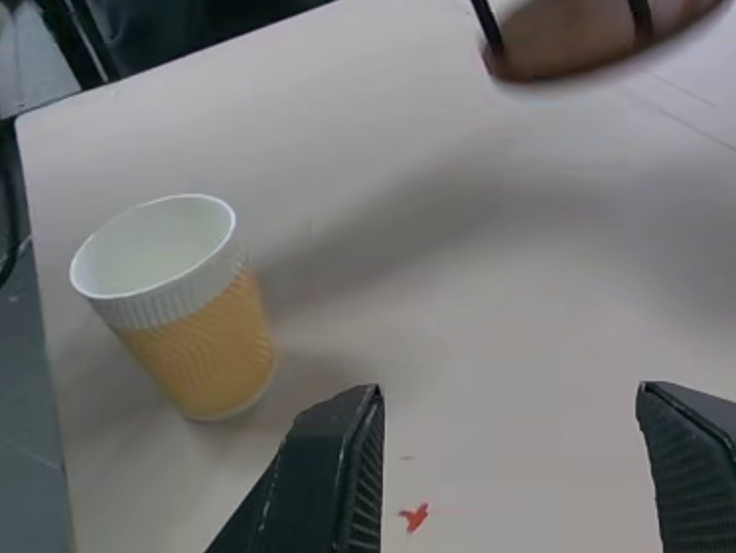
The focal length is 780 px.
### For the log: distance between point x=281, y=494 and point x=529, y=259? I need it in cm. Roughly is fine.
around 34cm

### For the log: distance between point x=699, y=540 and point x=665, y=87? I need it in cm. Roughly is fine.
around 48cm

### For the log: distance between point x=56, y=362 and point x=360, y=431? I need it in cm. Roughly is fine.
around 38cm

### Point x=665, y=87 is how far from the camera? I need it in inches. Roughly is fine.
around 20in

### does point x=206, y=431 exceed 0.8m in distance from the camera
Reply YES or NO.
NO

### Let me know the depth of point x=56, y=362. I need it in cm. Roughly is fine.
around 42cm

